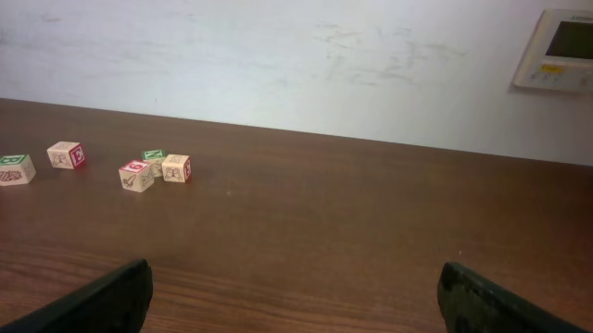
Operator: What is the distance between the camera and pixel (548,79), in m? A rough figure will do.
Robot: approx. 0.53 m
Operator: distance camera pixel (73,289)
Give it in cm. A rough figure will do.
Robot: approx. 27 cm
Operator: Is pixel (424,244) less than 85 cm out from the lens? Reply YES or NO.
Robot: YES
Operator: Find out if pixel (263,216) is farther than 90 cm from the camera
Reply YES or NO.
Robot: NO
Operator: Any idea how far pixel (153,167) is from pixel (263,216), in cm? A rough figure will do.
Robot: approx. 18 cm
